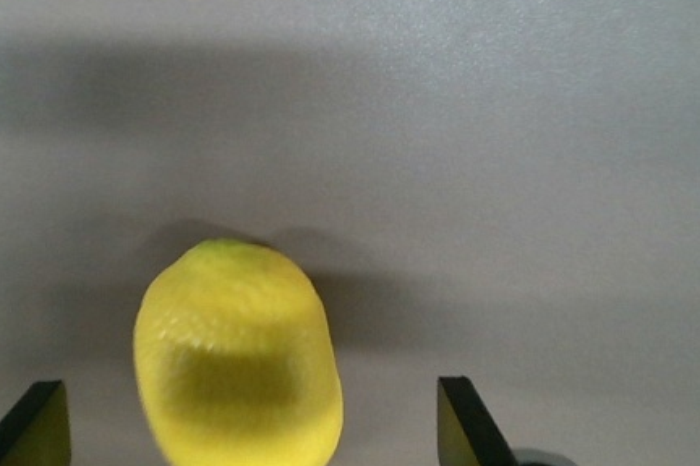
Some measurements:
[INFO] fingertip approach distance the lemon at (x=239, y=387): 1.7 centimeters
